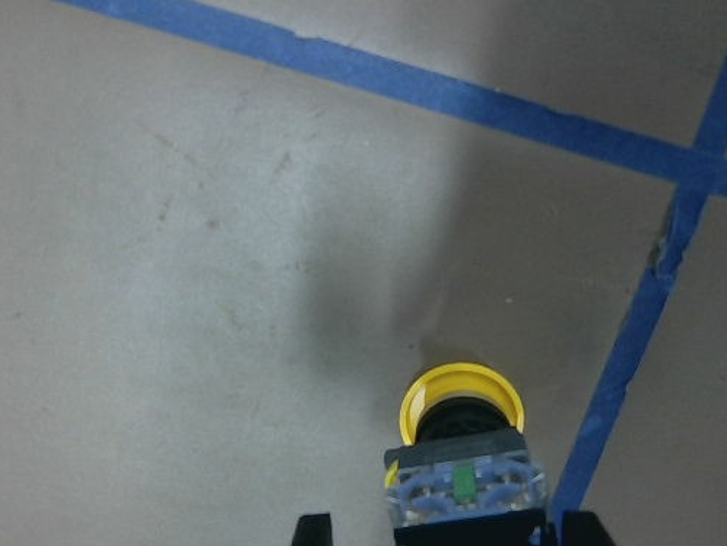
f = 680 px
> Compared with the surface at <97, 365>, is the surface at <390, 40> closer to the camera? (Y/N)
Y
> Which of the surface at <424, 448> and the surface at <491, 272> is the camera farther from?
the surface at <491, 272>
> What distance separates the surface at <713, 172> from the camera?
about 190 mm
> camera to the surface at <212, 177> distance pls
about 199 mm
> What's the camera's distance to the surface at <523, 92>?
about 188 mm
> How far does the surface at <212, 177> sit from the surface at <713, 172>?
about 143 mm
